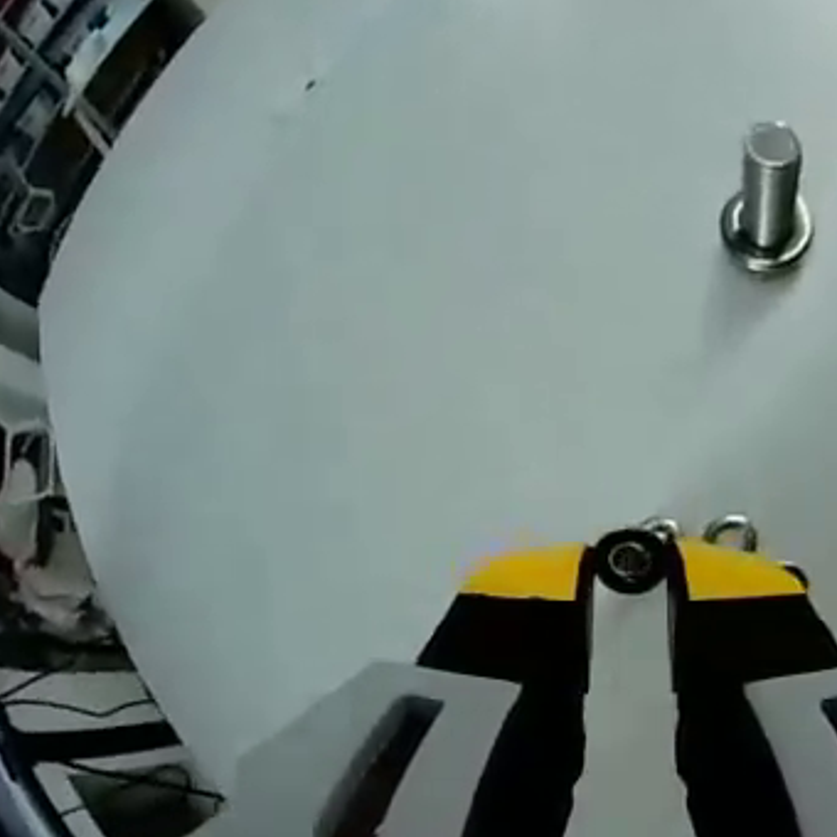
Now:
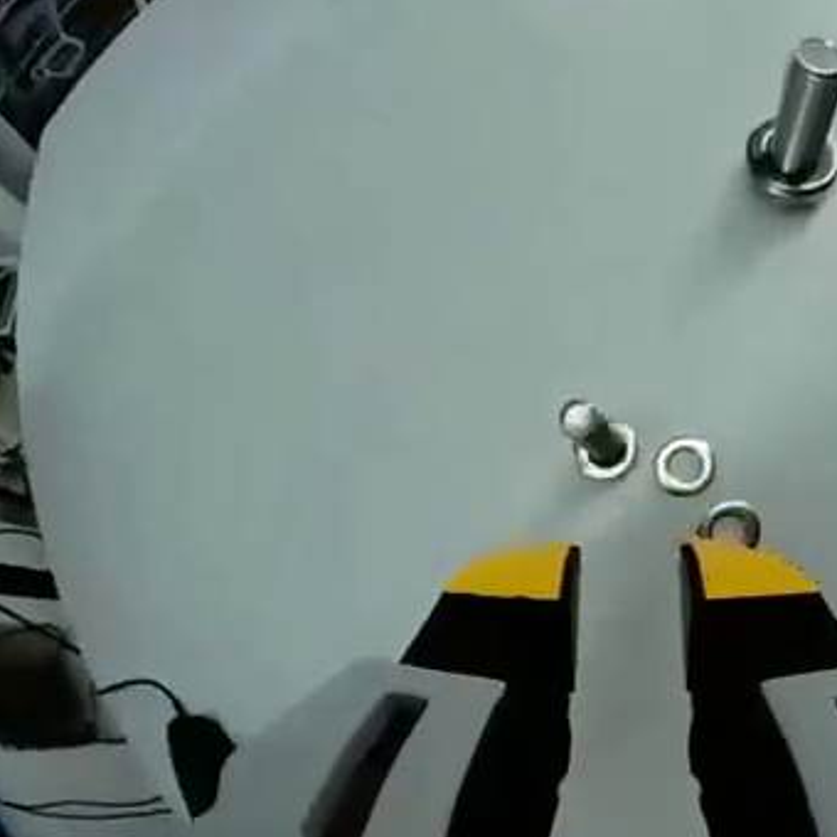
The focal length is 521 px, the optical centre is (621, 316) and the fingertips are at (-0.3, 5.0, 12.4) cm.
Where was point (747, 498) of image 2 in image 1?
[748, 517]
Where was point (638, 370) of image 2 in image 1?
[657, 454]
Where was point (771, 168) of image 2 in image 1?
[747, 244]
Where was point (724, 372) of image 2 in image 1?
[738, 442]
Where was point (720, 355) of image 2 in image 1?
[731, 428]
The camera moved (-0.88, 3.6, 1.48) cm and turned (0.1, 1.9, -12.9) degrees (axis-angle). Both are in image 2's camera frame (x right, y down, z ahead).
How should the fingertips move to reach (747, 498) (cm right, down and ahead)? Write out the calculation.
Same point in image 1: (748, 517)
Lens distortion: too large to triangulate
Depth by eye ≈ 15.4 cm
Right of the camera ≈ 4.0 cm
Down from the camera ≈ 5.7 cm
From the fingertips = (right, down, depth) - fingertips = (4.0, 5.7, 15.4) - (-0.3, 5.0, 12.4) = (4.3, 0.7, 3.0) cm
Between the fingers? no
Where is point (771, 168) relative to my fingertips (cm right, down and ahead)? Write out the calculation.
Same point in image 1: (747, 244)
Lens distortion: small
Without the rotation = (747, 244) rotated by (-0.1, -1.9, 12.9) degrees = (742, 273)
Shift in y = 273 - 168 = 105 px
Pixels from centre = 273 - 316 = -43 px
Depth = (focal length * move down - pixels from centre * move ahead) / shift = (521 * 3.6 - (-43) * 1.48) / 105 = (1875.6 - (-63.64)) / 105 = 1939.24 / 105 = 18.5 cm
Right of the camera ≈ 5.7 cm
Down from the camera ≈ -5.5 cm
From the fingertips = (right, down, depth) - fingertips = (5.7, -5.5, 18.5) - (-0.3, 5.0, 12.4) = (6.0, -10.5, 6.1) cm
Between the fingers? no
